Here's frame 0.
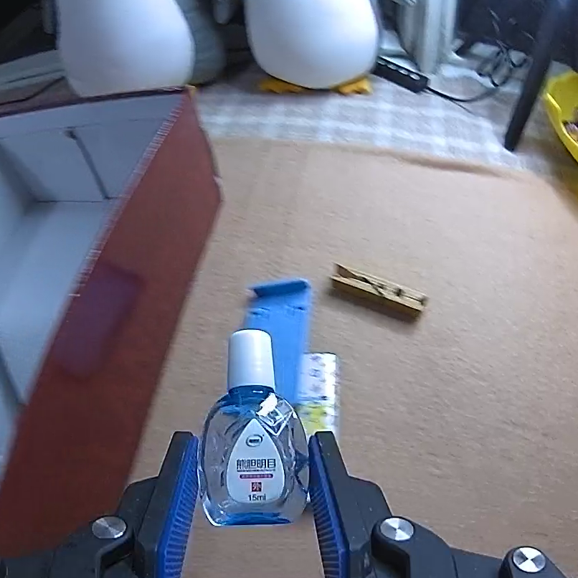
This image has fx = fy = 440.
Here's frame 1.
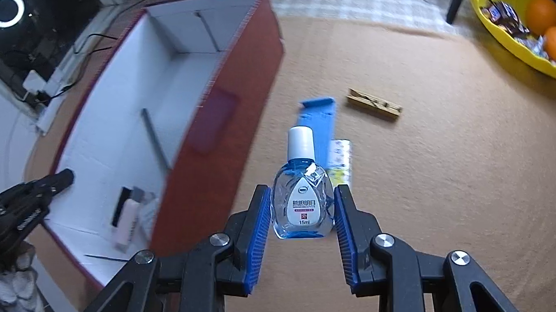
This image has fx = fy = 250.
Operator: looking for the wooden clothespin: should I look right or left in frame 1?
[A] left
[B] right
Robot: B
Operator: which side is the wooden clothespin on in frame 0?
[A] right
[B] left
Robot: A
